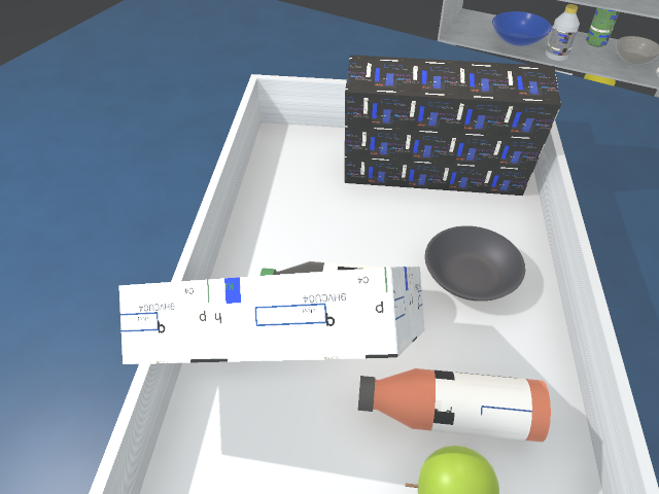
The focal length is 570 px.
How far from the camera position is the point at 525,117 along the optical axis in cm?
61.5

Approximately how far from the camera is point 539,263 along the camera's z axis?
0.64 metres

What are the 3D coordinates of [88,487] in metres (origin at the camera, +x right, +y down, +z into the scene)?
(-0.203, 0.202, 0.476)

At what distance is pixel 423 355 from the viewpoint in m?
0.56

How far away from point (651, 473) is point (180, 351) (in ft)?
1.15

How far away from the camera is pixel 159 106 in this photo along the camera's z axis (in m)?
0.86

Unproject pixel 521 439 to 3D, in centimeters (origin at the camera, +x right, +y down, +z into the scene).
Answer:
(16.3, 16.4, 48.3)

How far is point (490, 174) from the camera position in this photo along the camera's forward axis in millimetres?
695

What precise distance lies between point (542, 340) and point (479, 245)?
129 millimetres

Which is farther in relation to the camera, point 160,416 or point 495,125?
point 495,125

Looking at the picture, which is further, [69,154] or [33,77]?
[33,77]

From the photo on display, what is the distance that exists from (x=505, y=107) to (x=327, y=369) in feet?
1.09

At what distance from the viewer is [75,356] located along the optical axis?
0.56 meters

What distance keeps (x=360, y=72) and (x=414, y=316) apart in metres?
0.30

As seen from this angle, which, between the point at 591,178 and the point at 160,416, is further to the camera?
the point at 591,178

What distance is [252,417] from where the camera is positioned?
516mm

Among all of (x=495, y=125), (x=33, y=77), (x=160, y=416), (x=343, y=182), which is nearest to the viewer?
(x=160, y=416)

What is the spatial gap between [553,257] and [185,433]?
0.44 metres

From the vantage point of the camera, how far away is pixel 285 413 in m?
0.52

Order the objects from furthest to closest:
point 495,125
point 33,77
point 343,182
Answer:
1. point 33,77
2. point 343,182
3. point 495,125

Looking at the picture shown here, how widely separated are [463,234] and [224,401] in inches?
12.60

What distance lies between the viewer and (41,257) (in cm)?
65.3

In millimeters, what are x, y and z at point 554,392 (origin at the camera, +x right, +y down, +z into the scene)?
(211, 137, 533)
